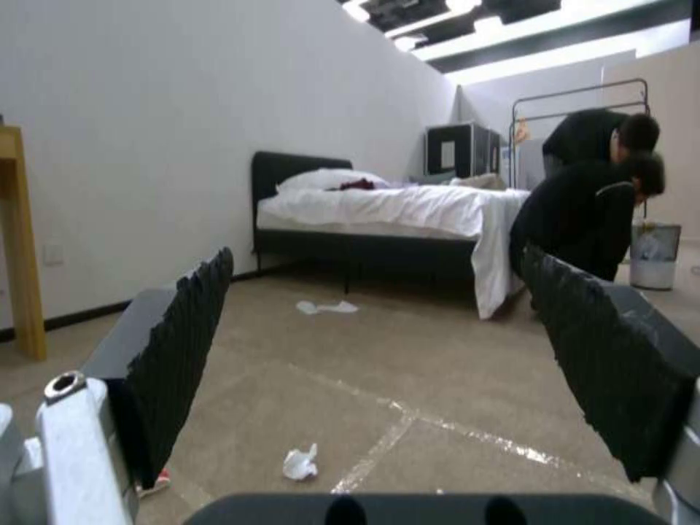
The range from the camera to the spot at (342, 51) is 3.94 meters.
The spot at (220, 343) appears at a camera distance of 1.76 meters.
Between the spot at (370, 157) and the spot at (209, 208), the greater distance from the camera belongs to the spot at (370, 157).
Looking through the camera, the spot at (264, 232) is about 2.99 meters away.
